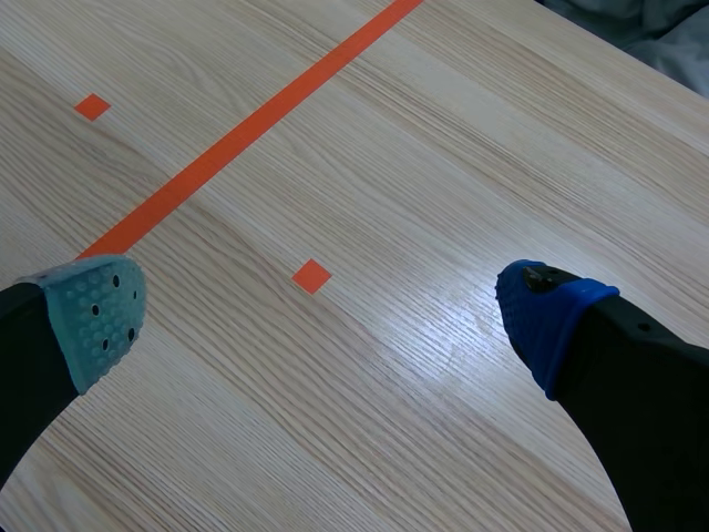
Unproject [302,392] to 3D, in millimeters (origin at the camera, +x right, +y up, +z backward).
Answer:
(-35, -80, -267)

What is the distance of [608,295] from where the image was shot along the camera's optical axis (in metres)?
0.08

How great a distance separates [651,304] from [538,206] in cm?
11.2

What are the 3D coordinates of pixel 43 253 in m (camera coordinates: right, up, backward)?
(-0.206, 0.007, -0.279)

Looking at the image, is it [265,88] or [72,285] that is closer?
[72,285]

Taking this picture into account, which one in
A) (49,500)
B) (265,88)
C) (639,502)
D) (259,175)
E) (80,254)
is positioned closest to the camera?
(639,502)

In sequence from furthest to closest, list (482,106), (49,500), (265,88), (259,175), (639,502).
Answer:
(482,106)
(265,88)
(259,175)
(49,500)
(639,502)

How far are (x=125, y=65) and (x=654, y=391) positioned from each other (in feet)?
1.35

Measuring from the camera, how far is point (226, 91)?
352mm

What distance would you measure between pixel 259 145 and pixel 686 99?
418 mm

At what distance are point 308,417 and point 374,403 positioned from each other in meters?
0.04

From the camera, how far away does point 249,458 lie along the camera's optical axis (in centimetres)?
24.8

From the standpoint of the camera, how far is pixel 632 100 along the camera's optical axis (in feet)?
1.36

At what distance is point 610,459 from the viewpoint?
79 millimetres

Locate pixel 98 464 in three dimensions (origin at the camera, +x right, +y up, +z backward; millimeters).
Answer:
(-145, -111, -236)

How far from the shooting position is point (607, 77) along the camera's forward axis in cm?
42.2

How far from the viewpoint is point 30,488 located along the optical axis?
0.23 metres

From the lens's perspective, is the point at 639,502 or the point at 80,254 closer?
the point at 639,502

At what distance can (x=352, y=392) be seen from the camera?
27.1cm

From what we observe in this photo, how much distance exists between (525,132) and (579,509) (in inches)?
11.42

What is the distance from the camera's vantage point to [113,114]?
1.078 feet

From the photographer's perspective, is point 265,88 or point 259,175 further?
point 265,88

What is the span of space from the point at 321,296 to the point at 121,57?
264 millimetres
